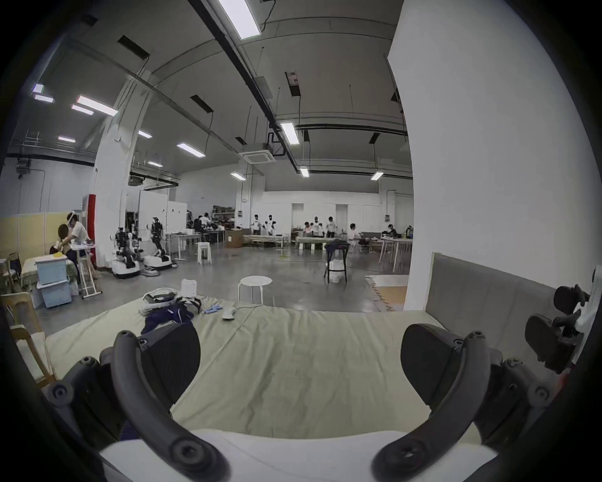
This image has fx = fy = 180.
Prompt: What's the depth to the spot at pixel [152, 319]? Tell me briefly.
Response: Approximately 0.64 meters.

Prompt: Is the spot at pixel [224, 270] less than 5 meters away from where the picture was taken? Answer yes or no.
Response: yes

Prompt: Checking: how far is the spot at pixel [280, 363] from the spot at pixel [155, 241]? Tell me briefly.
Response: 4.12 meters

